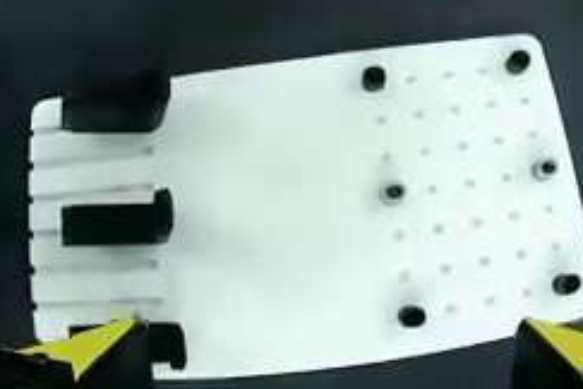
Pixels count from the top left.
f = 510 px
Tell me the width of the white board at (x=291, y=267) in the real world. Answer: 15.7 cm
